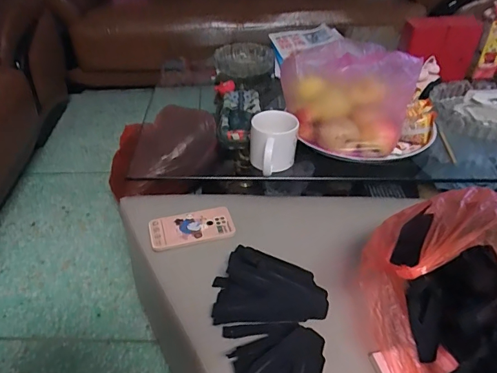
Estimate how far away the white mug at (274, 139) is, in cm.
77.8
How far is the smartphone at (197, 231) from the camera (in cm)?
74.5
